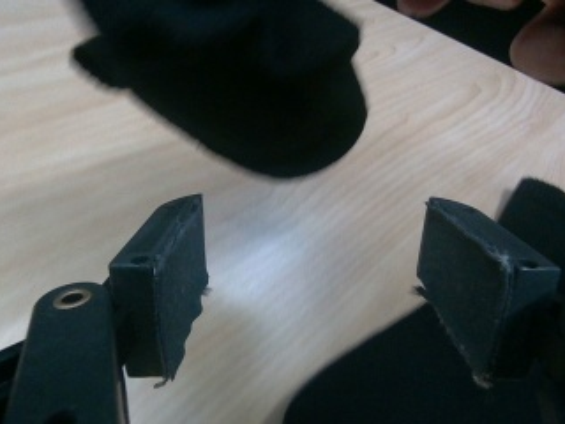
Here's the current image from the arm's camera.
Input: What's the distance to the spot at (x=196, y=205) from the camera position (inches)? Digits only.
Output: 3.8
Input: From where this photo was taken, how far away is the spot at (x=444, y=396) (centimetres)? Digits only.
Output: 16.5
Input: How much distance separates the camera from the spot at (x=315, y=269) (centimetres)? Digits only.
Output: 20.3
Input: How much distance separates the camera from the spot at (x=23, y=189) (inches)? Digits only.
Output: 8.1
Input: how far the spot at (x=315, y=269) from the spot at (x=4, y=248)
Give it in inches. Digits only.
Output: 6.0
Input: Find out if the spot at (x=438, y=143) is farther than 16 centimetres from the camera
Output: Yes.
